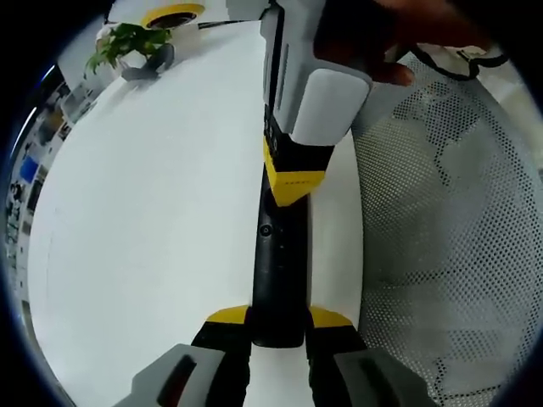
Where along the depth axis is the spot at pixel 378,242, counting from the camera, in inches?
about 5.5 inches
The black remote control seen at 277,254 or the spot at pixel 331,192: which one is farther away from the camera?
the spot at pixel 331,192
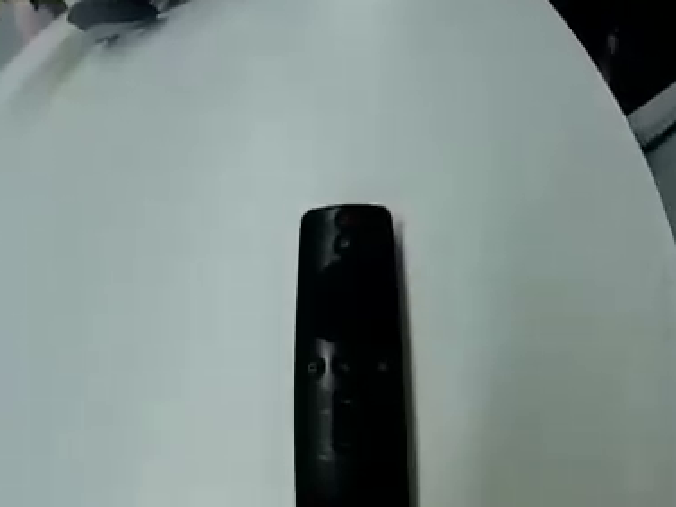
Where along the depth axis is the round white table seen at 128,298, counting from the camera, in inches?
about 6.6 inches
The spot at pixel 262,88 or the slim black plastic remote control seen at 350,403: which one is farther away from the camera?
the spot at pixel 262,88
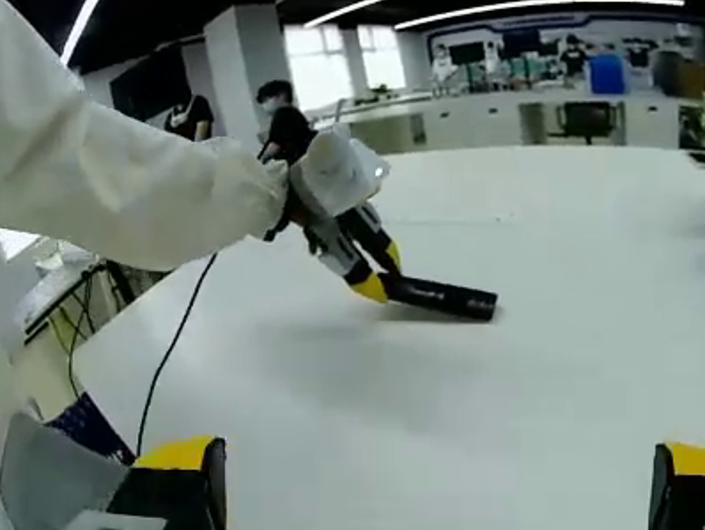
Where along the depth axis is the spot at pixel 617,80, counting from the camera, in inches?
about 78.7 inches
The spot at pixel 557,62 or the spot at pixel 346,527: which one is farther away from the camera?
the spot at pixel 557,62
